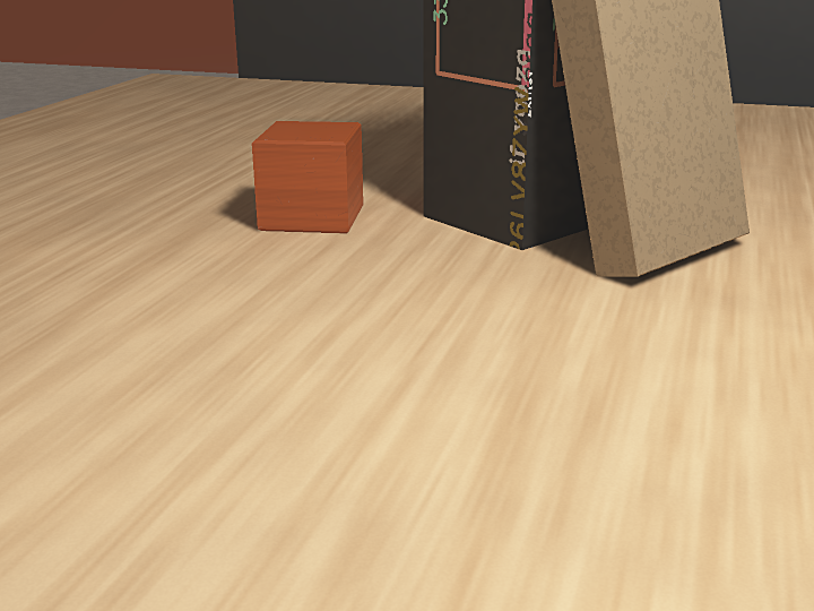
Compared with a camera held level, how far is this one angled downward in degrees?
23 degrees
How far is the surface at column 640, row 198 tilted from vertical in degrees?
16 degrees
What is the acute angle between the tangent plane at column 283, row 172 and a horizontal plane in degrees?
90 degrees
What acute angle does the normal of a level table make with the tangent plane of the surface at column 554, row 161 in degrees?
0 degrees
